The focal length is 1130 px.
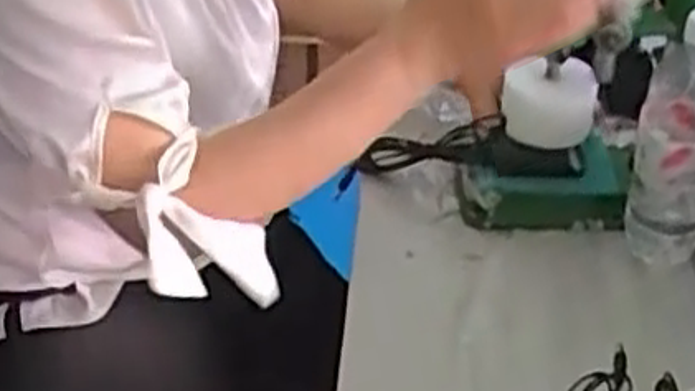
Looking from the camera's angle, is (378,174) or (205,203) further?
(378,174)

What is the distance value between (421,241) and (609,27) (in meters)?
0.258

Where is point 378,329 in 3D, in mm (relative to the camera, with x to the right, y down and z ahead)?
(29, 123, 1037)

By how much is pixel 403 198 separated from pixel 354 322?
0.126 meters

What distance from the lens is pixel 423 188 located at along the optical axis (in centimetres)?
106.8

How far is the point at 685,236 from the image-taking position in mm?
986

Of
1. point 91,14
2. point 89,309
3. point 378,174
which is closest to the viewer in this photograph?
point 91,14

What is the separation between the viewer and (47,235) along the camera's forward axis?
926mm

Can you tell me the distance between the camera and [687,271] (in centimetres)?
98.1

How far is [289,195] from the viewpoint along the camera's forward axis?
838 millimetres

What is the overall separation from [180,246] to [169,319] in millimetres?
188

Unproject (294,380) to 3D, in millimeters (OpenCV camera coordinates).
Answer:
(-50, 174, 1059)

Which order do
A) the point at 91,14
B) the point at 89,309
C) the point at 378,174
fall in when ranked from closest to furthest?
the point at 91,14 < the point at 89,309 < the point at 378,174

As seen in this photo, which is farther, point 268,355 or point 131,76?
point 268,355

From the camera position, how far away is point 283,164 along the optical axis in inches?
32.51

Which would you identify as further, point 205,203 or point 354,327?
point 354,327

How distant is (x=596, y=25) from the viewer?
86.4 cm

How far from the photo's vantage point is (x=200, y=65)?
0.976 metres

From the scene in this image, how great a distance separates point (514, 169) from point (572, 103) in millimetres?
78

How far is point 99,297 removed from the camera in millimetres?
959

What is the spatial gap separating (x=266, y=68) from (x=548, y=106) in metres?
0.258

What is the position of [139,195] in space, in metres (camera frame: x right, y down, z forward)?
(-0.145, 0.000, 0.782)

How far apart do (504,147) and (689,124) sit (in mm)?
162
